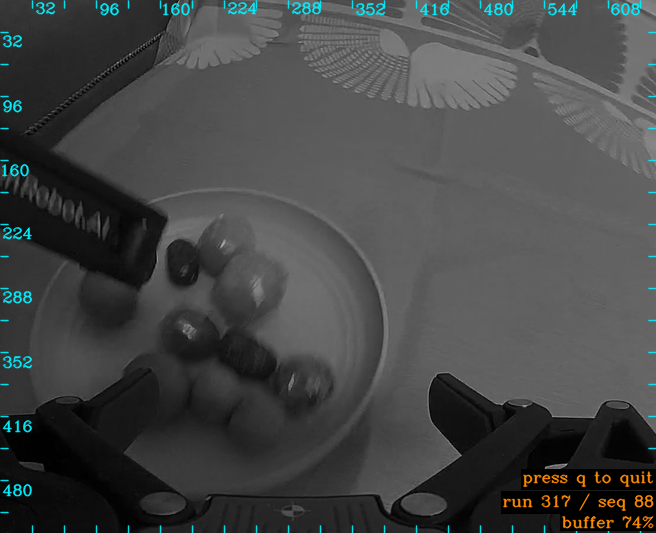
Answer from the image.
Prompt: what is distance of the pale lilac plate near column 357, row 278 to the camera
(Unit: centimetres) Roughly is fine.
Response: Maybe 26 centimeters.

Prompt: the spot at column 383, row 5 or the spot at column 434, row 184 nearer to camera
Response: That's the spot at column 434, row 184.

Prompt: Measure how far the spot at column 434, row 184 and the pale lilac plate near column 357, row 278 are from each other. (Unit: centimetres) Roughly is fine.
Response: Just about 14 centimeters.

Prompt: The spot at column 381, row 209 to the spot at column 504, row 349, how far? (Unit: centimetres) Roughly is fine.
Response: Looks like 14 centimeters.

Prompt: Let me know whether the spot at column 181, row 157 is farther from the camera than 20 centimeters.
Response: yes

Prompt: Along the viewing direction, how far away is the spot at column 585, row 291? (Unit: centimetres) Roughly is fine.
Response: Maybe 29 centimeters.

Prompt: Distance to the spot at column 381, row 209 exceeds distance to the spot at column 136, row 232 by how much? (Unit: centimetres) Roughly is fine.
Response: About 24 centimeters.

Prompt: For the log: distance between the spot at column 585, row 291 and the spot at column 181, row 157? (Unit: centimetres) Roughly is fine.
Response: I'd say 35 centimeters.

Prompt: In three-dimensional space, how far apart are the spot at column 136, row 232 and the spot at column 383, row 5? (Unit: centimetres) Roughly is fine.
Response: approx 53 centimeters

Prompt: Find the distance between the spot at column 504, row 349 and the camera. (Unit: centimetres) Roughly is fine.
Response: I'd estimate 26 centimeters.

